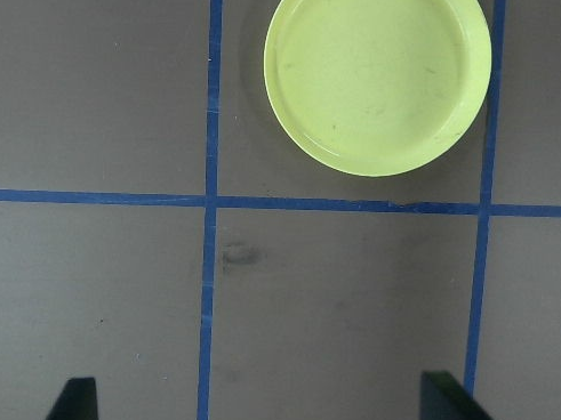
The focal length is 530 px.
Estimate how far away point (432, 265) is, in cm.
46.1
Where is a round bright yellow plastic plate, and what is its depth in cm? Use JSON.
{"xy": [378, 53], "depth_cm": 43.8}
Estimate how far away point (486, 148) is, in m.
0.451
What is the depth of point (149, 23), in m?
0.439
